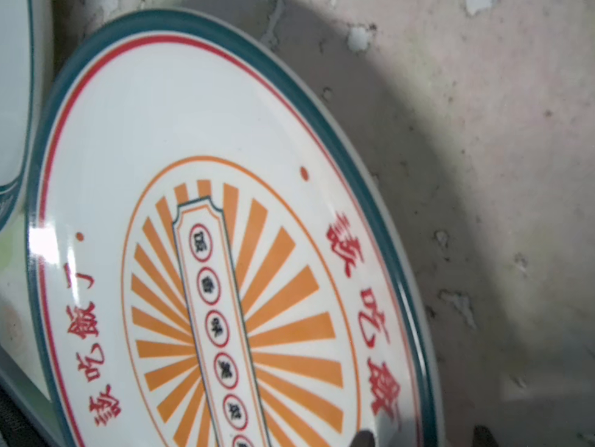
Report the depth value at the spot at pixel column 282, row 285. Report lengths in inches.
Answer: 4.7 in
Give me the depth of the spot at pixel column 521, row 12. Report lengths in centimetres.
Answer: 7.0 cm
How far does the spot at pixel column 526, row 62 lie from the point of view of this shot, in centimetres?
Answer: 7.0 cm
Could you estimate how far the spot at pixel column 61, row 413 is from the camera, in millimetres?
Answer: 201 mm
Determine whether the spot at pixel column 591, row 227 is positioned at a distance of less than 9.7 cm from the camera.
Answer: yep
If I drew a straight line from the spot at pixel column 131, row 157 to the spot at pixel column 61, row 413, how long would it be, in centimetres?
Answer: 11.0 cm
